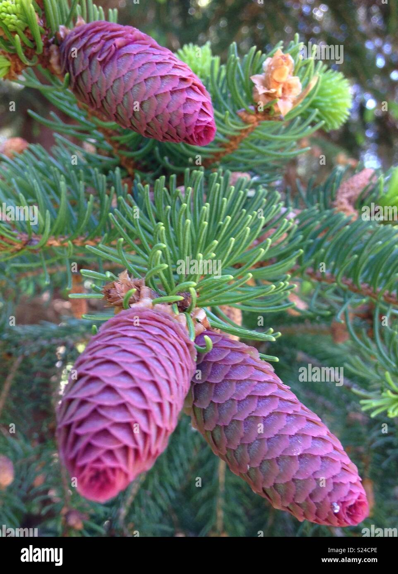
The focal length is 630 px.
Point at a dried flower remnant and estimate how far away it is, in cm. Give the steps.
Location: (277, 82)
Edge pixels: (277, 112), (278, 48)
Size in pixels = √((278 - 277)² + (112 - 48)²) = 64 px
Physical size ≈ 1.6 cm
Distance from the camera = focal length · physical size / size in pixels = 630 · 1.6 / 64 = 15.8 cm
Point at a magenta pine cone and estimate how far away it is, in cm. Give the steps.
Location: (273, 436)
Edge pixels: (197, 338), (354, 524)
Size in pixels = √((354 - 197)² + (524 - 338)²) = 243 px
Physical size ≈ 5.0 cm
Distance from the camera = focal length · physical size / size in pixels = 630 · 5.0 / 243 = 13.0 cm
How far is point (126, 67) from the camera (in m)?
0.146
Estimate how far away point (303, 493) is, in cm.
12.5
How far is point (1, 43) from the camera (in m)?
0.156
